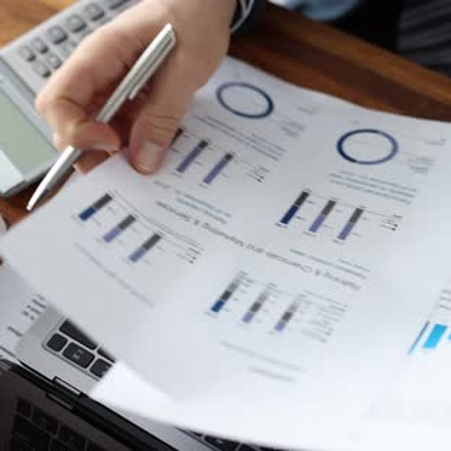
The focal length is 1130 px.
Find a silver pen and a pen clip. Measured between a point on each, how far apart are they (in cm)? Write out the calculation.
Silver pen: pixel (112, 106), depth ≈ 63.5 cm
Pen clip: pixel (153, 59), depth ≈ 65.2 cm
Offset across the image ≈ 3.6 cm
Depth offset = 65.2 − 63.5 = 1.7 cm
Distance = √(offset across the image² + depth offset²) = √(3.6² + 1.7²) = 4.0 cm
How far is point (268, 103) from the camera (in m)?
0.716
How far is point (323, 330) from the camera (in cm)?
57.8
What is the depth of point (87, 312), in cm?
55.0
